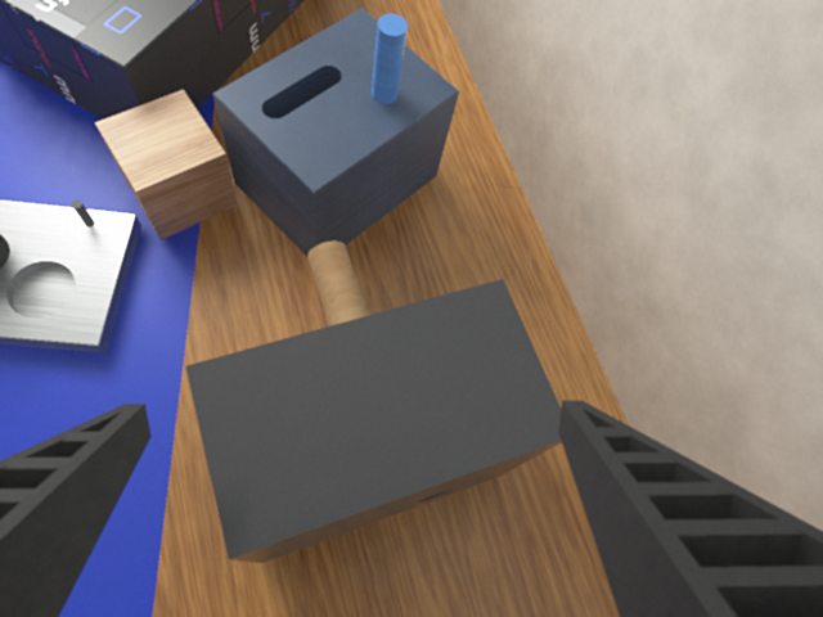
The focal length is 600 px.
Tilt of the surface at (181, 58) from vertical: 0 degrees
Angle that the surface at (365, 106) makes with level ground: 0 degrees
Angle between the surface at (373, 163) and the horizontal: 90 degrees
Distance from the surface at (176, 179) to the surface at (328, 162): 3 inches
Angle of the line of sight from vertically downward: 25 degrees
